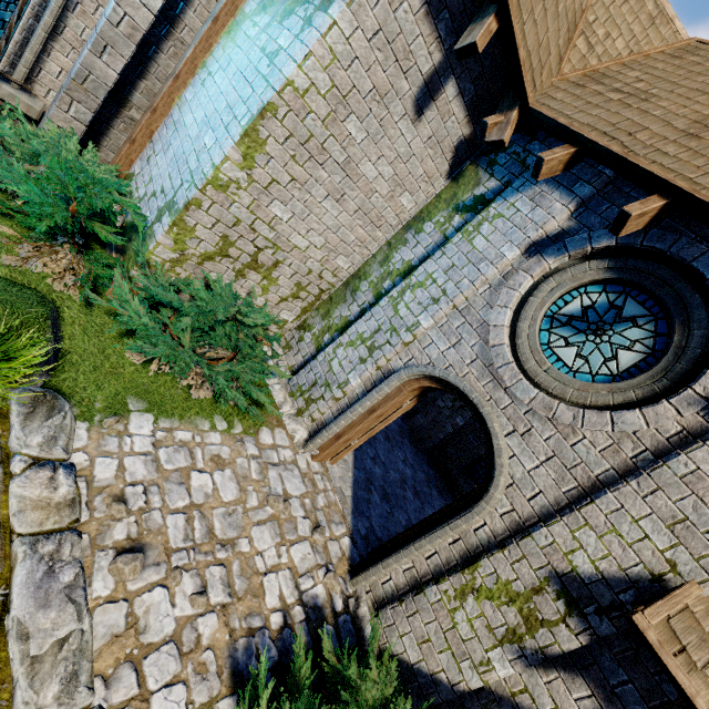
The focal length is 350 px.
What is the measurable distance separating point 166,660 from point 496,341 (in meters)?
4.82

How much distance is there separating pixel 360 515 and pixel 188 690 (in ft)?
11.2

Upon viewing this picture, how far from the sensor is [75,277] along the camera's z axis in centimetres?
473

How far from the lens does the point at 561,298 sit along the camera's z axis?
472 centimetres

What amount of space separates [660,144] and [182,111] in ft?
22.1

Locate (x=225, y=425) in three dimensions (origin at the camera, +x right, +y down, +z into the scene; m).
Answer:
(-1.89, 1.04, 5.18)

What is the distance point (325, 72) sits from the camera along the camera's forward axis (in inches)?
165

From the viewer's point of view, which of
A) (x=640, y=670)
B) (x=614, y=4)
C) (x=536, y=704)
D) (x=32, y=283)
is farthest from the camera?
(x=614, y=4)

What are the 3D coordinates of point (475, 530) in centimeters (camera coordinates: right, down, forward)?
(147, 213, 430)

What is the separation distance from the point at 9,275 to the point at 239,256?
2.75m

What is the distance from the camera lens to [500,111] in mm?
5168

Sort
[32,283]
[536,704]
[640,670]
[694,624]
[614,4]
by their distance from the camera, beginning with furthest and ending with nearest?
[614,4]
[32,283]
[536,704]
[640,670]
[694,624]

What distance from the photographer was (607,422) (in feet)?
12.6

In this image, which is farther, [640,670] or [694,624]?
[640,670]

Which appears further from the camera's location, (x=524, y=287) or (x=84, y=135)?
(x=84, y=135)

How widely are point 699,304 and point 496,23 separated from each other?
3867mm

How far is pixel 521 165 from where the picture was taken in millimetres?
5414

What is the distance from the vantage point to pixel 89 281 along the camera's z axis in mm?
4625

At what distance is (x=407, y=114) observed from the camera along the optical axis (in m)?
4.95

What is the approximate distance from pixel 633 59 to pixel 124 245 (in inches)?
338

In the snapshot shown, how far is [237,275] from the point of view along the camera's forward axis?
19.0 feet

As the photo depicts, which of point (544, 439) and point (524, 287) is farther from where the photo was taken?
point (524, 287)

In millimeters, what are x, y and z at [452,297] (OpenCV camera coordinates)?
(1442, -839, 5215)
